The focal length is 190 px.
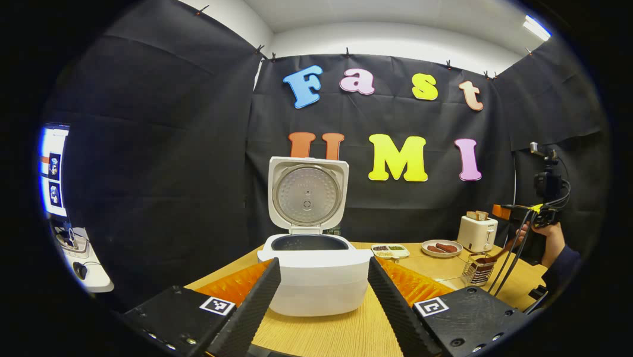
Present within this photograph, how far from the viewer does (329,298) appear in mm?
279

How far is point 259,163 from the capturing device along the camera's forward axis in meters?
1.066

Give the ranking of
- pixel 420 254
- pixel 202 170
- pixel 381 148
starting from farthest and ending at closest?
1. pixel 381 148
2. pixel 202 170
3. pixel 420 254

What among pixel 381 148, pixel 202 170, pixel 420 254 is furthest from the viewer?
pixel 381 148

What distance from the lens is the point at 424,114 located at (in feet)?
3.129

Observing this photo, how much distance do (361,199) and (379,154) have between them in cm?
29.6

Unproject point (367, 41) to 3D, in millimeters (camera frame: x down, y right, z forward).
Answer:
(-1322, 405, 1171)

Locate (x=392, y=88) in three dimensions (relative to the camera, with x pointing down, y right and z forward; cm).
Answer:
(-63.6, 46.4, 99.1)

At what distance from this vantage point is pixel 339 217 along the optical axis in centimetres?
56.0

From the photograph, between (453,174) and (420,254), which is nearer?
(420,254)

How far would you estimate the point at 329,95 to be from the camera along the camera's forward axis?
1.055m

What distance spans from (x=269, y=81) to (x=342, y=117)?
573mm

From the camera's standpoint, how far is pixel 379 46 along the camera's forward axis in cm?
114.2

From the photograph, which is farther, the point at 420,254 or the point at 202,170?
the point at 202,170

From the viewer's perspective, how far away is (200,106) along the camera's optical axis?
730mm

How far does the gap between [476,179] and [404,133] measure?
55.4 centimetres

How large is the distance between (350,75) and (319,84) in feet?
0.689

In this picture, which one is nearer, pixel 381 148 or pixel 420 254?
pixel 420 254

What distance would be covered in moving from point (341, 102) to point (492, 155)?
1.031 meters

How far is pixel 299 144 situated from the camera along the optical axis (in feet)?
3.447

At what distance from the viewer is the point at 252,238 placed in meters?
1.050

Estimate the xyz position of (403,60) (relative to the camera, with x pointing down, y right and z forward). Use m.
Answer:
(-0.933, 0.584, 0.977)

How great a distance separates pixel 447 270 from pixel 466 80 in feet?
4.423
